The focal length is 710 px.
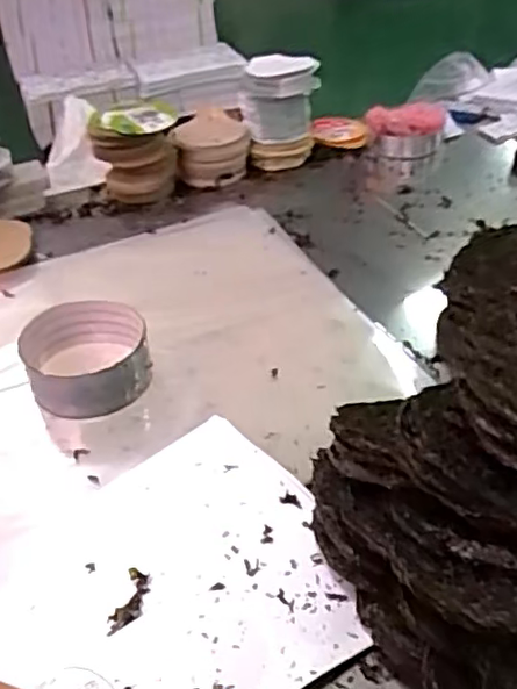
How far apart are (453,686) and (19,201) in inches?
49.08

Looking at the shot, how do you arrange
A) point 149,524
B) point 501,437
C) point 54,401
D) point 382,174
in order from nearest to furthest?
1. point 501,437
2. point 149,524
3. point 54,401
4. point 382,174

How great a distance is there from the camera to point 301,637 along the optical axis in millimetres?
716

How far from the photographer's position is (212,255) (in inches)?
52.19

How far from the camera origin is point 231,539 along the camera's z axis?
83.2 cm

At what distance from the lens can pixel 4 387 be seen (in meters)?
1.054

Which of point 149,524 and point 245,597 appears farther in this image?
point 149,524

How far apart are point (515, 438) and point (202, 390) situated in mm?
582

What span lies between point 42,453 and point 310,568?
42.4 centimetres

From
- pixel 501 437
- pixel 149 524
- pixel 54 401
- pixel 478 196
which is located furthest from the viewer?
pixel 478 196

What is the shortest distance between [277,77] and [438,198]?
1.410 feet

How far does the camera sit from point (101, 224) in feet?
5.010

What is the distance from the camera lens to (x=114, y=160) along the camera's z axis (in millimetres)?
1493

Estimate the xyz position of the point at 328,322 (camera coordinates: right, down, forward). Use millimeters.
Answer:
(108, -30, 1170)

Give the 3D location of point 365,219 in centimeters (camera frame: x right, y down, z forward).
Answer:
(20.6, -23.9, 148.3)

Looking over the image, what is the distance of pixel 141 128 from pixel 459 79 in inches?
52.21

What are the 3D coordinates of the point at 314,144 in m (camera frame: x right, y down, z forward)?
(0.118, -0.434, 1.693)

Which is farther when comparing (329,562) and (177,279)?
(177,279)

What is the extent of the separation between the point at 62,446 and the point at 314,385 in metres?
0.379

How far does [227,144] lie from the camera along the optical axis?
1641 millimetres

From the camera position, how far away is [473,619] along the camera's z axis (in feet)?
1.739

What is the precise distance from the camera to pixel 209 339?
1.153 metres

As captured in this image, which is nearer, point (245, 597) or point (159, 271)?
point (245, 597)
